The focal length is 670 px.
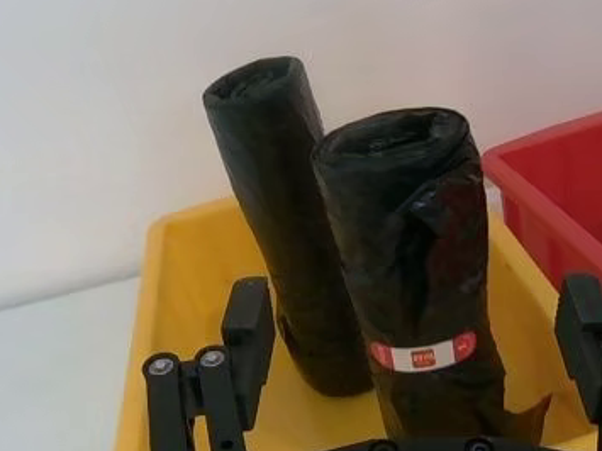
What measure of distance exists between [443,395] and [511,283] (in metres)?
0.089

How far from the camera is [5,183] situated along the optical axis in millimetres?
472

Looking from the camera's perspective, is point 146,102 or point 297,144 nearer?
point 297,144

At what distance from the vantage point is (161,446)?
0.139 metres

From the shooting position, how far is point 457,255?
0.200 m

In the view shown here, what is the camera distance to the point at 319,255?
0.300 meters

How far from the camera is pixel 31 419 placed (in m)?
0.412

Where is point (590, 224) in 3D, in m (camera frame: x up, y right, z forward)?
(0.001, 0.188, 0.414)

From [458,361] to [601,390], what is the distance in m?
0.084

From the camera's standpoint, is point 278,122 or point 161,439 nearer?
point 161,439

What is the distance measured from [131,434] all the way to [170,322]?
0.332 feet

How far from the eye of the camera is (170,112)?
45.1 cm

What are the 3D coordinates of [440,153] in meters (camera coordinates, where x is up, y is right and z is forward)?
(0.020, 0.039, 0.184)

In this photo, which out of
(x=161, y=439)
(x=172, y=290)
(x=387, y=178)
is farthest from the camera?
(x=172, y=290)

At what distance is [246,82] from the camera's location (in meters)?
0.296

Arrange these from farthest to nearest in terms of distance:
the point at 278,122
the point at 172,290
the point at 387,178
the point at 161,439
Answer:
the point at 172,290 → the point at 278,122 → the point at 387,178 → the point at 161,439

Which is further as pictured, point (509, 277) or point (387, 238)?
point (509, 277)

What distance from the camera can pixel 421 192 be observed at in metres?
0.184

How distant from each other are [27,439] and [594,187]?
369 millimetres

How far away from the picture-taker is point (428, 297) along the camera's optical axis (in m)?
0.205

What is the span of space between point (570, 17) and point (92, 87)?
31.1cm

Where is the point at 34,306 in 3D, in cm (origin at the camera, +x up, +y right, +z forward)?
(-5.8, -18.9, 50.8)

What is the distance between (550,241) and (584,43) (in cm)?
18.0
